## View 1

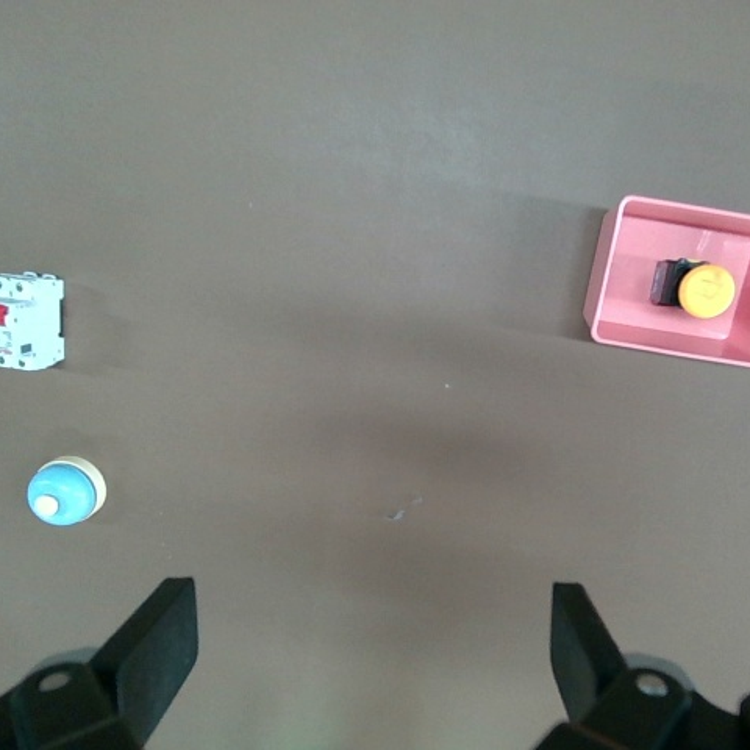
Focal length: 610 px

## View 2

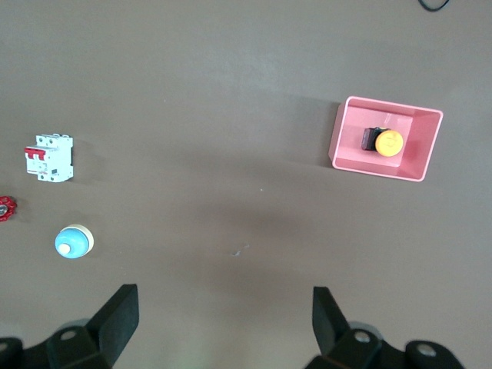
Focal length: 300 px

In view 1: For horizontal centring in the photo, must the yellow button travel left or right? Left
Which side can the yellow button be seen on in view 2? Right
